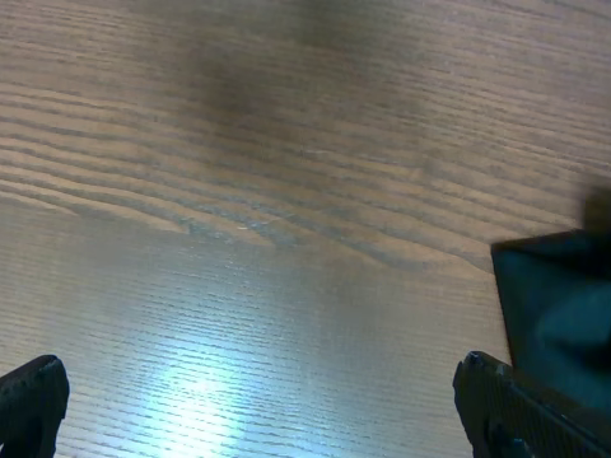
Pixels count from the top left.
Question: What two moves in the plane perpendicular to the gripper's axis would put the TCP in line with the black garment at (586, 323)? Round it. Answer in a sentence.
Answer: It's 20 cm right and 9 cm down in the gripper's frame.

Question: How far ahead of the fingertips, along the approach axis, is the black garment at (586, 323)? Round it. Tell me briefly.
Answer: 13 cm forward.

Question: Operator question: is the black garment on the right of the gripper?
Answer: Yep

